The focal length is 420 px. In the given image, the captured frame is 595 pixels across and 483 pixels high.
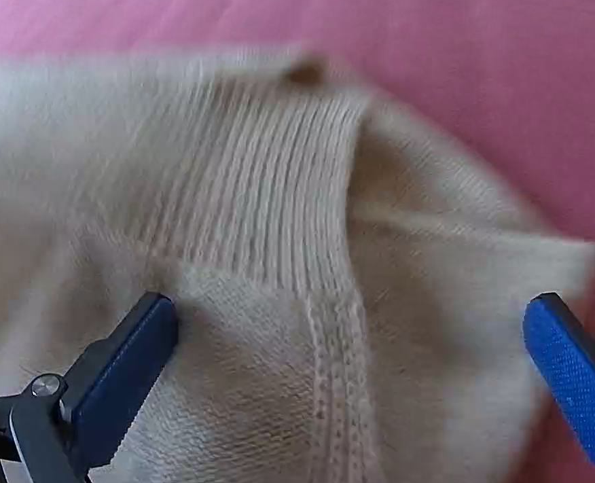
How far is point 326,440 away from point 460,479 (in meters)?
0.039

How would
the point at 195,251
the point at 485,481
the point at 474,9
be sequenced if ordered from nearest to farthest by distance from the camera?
the point at 485,481 → the point at 195,251 → the point at 474,9

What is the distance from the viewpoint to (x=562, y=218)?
0.442 ft

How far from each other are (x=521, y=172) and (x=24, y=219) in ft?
0.667

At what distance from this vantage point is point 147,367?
10.1 centimetres

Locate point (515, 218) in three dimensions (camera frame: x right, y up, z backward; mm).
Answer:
(73, 6, -128)

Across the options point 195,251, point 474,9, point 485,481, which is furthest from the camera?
point 474,9

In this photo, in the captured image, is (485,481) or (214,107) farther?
(214,107)

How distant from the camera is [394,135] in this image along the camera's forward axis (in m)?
0.147

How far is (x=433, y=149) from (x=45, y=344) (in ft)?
0.516

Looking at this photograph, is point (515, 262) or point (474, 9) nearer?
point (515, 262)

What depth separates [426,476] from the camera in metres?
0.099

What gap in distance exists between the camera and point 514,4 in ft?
0.658

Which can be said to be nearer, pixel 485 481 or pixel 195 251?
pixel 485 481

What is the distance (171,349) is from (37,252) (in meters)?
0.074

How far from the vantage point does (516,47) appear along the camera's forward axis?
0.180 m

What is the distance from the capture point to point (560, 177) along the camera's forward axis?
143mm

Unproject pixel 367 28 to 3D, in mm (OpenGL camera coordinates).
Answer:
(35, 110, -196)

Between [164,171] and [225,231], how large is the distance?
3.6 cm

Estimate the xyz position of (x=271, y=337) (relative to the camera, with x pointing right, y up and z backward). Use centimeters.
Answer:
(-0.8, -2.7, -11.8)

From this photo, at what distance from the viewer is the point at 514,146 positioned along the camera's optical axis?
15.2 centimetres

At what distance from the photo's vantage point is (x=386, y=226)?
132mm

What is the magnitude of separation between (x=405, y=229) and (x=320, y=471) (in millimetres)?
78
